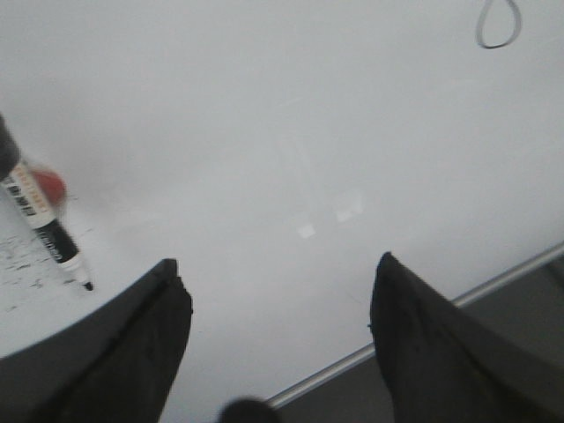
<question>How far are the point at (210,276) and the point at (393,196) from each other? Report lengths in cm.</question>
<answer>about 17.2cm</answer>
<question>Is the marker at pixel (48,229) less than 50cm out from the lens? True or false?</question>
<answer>true</answer>
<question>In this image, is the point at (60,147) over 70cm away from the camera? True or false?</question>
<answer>false</answer>
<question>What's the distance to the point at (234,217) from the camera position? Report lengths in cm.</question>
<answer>about 33.3cm</answer>
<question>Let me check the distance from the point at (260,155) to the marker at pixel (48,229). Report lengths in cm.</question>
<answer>about 14.6cm</answer>
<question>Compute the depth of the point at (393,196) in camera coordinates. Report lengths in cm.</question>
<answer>about 38.0cm</answer>
